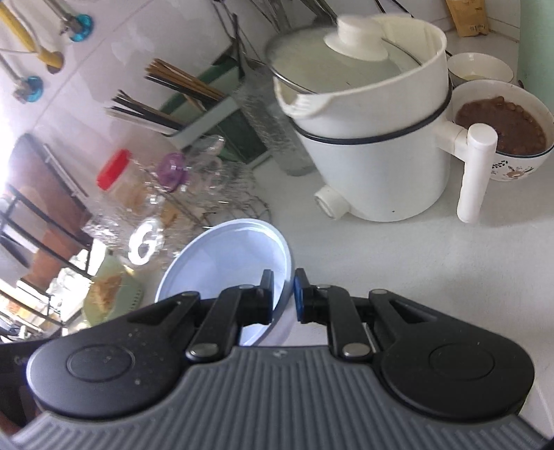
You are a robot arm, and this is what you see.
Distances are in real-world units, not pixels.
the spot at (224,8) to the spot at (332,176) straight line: 32.1cm
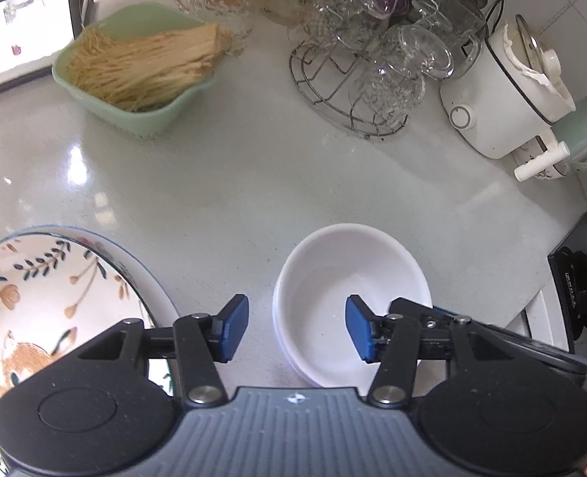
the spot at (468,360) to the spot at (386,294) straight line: 15.8cm
